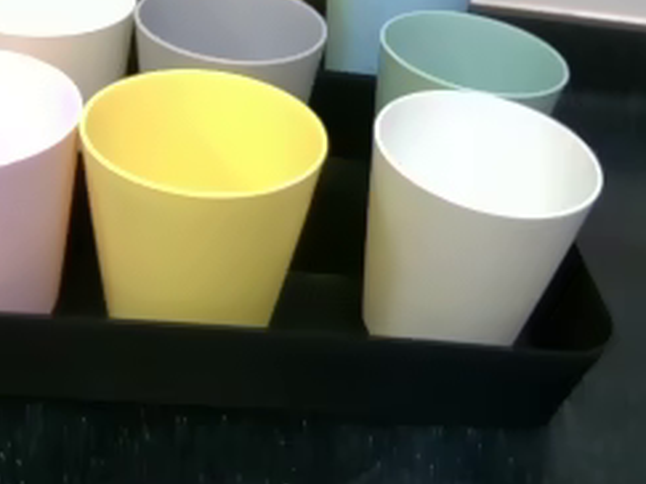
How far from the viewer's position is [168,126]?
0.949 ft

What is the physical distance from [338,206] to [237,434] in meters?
0.102

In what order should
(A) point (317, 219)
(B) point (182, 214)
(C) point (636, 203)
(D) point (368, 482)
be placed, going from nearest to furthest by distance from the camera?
(B) point (182, 214)
(D) point (368, 482)
(A) point (317, 219)
(C) point (636, 203)

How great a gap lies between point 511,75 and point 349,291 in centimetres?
11.3

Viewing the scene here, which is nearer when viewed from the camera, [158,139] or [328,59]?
[158,139]

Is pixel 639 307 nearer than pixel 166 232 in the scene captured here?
No

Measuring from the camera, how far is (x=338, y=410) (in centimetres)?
28.9

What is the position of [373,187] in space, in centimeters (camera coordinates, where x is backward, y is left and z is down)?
(-27.7, -1.6, -1.8)

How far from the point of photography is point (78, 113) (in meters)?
0.256

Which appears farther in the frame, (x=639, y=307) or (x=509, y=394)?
(x=639, y=307)

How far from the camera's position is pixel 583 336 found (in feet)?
0.972

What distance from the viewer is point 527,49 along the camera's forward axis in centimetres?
35.5

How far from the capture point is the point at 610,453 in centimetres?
30.0

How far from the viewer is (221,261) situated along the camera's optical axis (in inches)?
9.92

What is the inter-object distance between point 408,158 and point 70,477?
15.1 cm

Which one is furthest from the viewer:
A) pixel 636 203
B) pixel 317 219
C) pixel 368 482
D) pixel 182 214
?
pixel 636 203

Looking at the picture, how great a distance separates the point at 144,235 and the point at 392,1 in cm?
20.5

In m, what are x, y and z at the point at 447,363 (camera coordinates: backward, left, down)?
(-0.274, -0.039, 0.037)

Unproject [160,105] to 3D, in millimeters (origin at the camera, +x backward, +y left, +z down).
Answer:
(-284, 54, -46)

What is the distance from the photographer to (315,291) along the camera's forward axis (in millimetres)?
338

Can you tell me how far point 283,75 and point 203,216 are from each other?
3.96 inches

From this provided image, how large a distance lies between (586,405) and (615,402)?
12 mm

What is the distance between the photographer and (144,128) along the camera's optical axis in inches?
11.18
